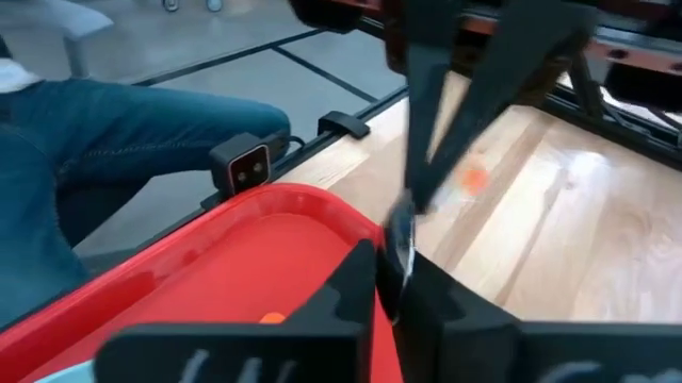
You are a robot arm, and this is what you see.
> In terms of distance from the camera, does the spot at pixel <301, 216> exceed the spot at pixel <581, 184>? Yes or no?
no
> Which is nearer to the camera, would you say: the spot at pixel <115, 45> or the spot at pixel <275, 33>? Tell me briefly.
Going with the spot at pixel <115, 45>.
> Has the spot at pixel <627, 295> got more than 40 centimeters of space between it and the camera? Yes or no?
no
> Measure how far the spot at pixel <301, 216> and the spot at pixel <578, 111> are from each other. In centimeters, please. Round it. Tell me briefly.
Close to 43 centimeters.
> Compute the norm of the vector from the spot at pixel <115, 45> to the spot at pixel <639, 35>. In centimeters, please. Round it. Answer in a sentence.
I'd say 267 centimeters.
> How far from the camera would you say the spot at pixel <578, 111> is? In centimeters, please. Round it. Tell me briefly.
Roughly 49 centimeters.
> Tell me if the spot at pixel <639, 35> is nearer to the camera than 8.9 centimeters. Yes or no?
no
